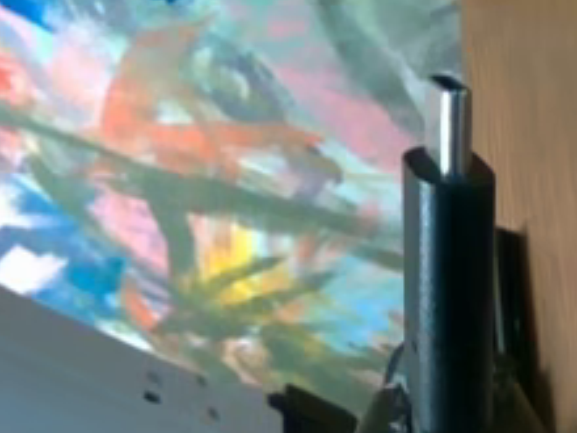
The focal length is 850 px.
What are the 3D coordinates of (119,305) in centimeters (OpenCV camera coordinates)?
(-25.5, 13.6, 140.4)

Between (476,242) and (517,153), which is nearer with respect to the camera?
(476,242)

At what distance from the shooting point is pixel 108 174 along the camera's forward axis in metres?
1.165

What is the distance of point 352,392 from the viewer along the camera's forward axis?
60.83 inches

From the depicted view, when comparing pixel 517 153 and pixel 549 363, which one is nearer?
pixel 549 363

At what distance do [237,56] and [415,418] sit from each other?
0.923 meters

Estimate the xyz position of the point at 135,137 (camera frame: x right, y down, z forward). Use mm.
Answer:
(-187, -101, 1104)

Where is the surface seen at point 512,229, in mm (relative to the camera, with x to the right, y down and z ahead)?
(155, 9, 576)

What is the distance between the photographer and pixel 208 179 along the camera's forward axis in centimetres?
114.8

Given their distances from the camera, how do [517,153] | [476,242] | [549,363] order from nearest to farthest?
[476,242]
[549,363]
[517,153]

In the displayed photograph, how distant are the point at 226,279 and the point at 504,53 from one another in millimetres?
735

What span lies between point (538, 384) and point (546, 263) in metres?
0.077

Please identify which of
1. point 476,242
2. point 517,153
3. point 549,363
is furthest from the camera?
point 517,153

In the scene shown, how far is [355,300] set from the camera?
1.329 meters

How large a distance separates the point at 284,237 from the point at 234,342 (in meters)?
0.302

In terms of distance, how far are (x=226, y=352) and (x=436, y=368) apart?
142.4 cm

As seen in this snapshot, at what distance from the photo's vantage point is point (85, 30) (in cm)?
97.5

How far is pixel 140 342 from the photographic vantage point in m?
1.481

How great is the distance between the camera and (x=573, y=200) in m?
0.516

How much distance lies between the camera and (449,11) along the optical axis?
0.885 meters

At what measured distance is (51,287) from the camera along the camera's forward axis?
138.1 centimetres

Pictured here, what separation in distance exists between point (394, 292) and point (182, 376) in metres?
0.920
